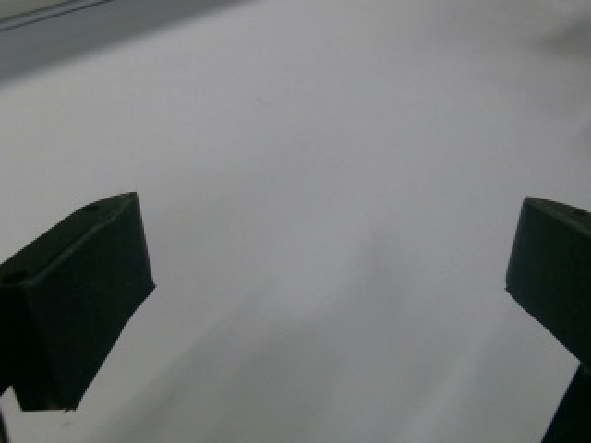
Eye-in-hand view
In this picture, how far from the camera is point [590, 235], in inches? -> Looks like 2.9 inches.
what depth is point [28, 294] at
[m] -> 0.059 metres, roughly.
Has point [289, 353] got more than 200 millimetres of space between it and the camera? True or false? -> false
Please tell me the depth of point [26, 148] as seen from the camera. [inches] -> That's 6.7 inches.
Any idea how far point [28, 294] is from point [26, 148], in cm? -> About 14.0 centimetres, straight-line.
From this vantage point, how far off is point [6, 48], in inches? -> The camera is 8.2 inches from point [6, 48].
